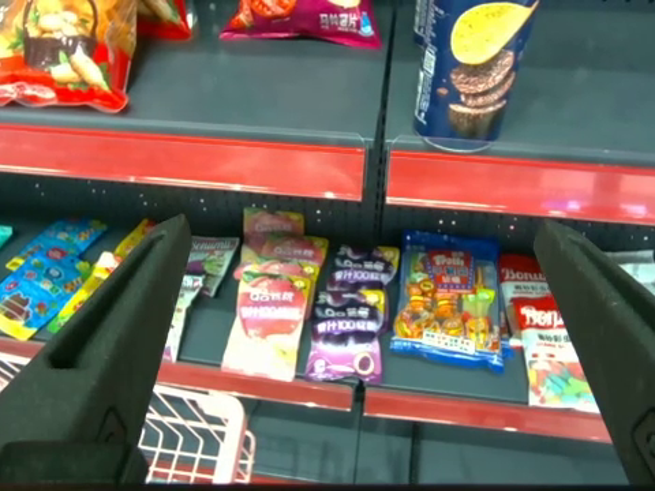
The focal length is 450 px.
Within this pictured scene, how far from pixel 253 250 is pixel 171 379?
0.777ft

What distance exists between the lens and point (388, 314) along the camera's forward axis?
0.70 metres

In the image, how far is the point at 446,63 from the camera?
0.29 m

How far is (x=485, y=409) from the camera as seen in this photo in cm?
62.4

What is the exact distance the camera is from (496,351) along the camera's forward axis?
25.16 inches

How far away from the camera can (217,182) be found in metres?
0.36

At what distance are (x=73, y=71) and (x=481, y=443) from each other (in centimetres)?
80.1

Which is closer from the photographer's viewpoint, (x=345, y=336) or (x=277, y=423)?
(x=345, y=336)

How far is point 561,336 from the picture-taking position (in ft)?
2.13

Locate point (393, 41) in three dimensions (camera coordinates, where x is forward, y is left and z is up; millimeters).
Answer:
(468, -68, 209)

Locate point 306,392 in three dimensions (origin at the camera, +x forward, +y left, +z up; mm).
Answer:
(635, 30, -207)

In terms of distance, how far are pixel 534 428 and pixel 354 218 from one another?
415 mm

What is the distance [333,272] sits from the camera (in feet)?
2.42

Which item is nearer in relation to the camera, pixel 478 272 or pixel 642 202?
pixel 642 202

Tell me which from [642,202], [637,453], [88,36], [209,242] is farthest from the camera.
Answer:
[209,242]

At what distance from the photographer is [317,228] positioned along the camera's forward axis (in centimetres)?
79.1

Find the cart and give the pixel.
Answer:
[190, 443]

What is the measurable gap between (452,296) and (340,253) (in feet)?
0.64
